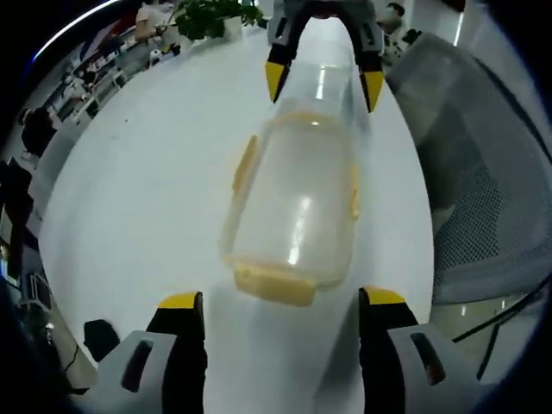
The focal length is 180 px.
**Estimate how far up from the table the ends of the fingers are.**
2.0 cm

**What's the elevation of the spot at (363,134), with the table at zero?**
0.0 cm

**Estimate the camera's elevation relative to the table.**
15.3 cm

